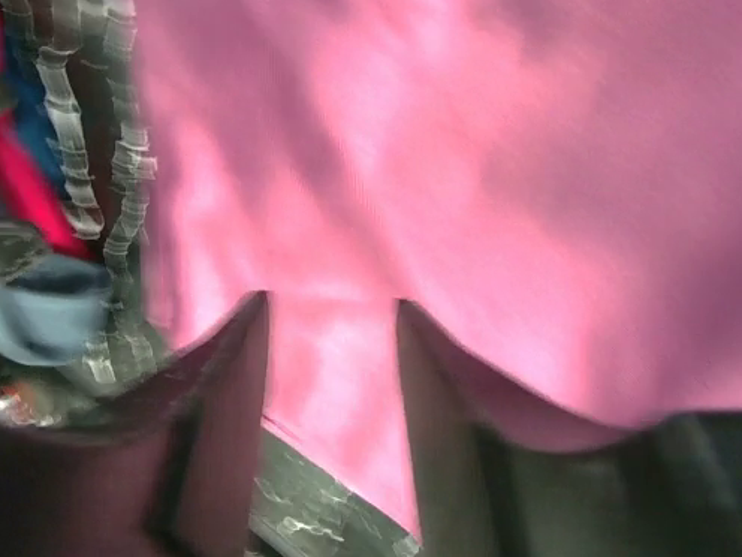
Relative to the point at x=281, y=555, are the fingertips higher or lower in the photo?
In the photo, the fingertips appear higher than the point at x=281, y=555.
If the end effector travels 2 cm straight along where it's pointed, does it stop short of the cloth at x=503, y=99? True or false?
True
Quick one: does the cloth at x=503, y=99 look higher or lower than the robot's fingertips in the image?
The cloth at x=503, y=99 is higher in the image.
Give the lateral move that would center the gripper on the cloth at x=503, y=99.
Something like 4.8 cm to the right.
